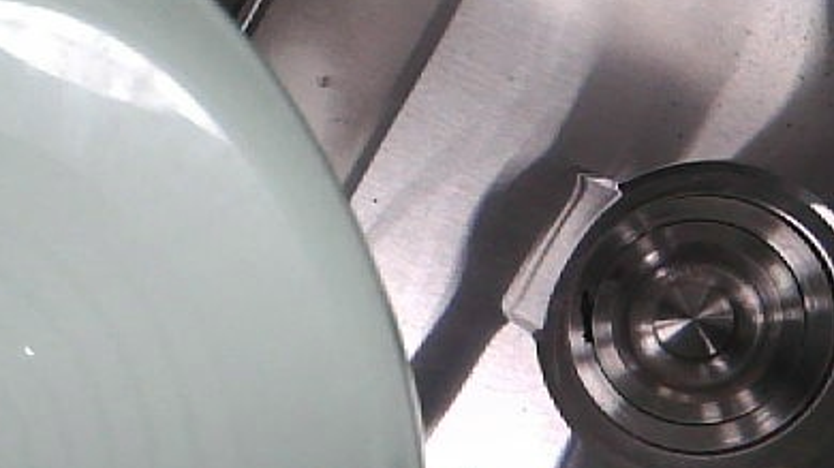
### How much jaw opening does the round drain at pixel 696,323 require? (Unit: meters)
Around 0.113 meters across.

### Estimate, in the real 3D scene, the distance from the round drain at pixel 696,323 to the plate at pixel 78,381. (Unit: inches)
About 12.4 inches apart.

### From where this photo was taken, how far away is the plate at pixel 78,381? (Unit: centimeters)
16.0 centimeters, roughly.

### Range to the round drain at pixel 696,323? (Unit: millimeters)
About 429 millimeters.

